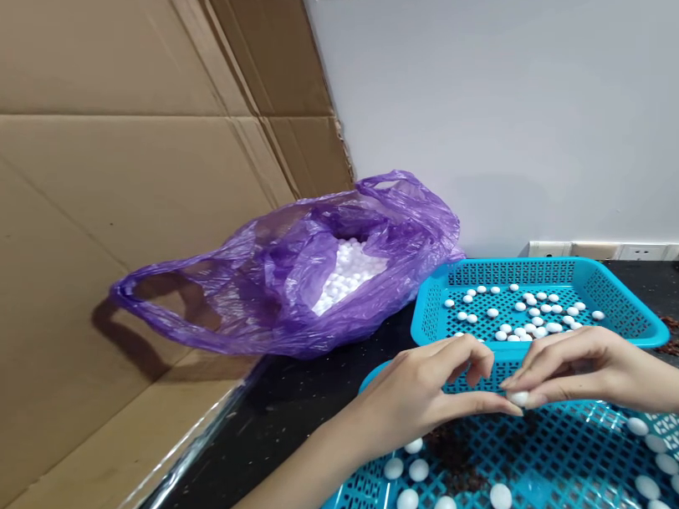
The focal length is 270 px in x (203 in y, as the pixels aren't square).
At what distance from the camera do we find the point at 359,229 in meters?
0.545

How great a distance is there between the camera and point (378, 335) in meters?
0.391

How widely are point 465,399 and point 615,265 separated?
0.471 m

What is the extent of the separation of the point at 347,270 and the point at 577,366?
373 millimetres

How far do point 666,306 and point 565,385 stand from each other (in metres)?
0.336

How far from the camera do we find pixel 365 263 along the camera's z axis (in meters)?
0.486

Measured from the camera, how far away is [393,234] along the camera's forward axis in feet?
1.530

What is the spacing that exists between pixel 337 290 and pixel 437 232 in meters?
0.202

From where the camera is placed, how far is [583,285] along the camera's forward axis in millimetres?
322

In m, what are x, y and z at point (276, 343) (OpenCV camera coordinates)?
(-0.057, 0.121, 0.338)

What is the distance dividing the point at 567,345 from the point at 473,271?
0.883ft

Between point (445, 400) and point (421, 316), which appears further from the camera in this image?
point (421, 316)

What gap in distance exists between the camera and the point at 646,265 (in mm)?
350

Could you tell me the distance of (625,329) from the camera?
234mm

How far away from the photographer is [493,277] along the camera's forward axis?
1.303ft

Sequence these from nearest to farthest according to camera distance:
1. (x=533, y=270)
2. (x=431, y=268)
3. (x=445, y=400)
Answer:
(x=445, y=400) → (x=431, y=268) → (x=533, y=270)

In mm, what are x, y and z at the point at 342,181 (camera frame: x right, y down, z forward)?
(3, -166, 491)

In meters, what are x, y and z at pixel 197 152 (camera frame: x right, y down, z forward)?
(-0.181, -0.189, 0.472)

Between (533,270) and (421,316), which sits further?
(533,270)

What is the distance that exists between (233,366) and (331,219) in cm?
29.4

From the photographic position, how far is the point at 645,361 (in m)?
0.125

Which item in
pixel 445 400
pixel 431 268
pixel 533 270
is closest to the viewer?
pixel 445 400
